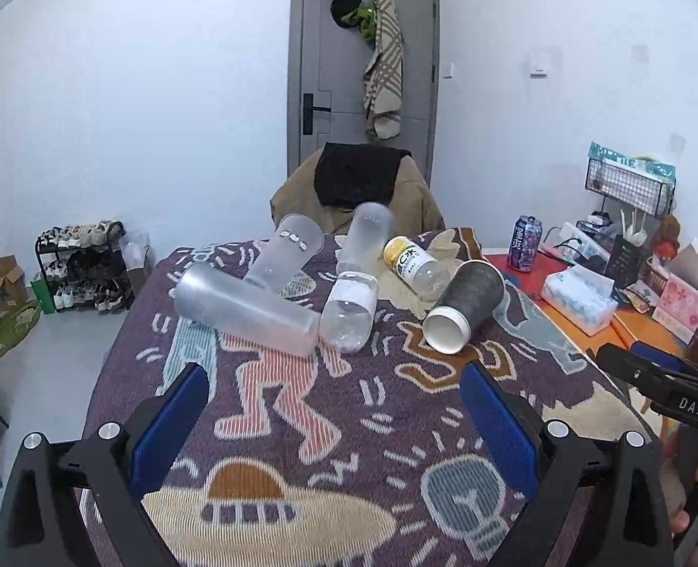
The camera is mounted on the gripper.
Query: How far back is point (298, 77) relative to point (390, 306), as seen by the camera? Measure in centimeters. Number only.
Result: 92.9
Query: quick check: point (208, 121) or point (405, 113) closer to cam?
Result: point (208, 121)
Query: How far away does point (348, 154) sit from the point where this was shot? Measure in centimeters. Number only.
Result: 104.2
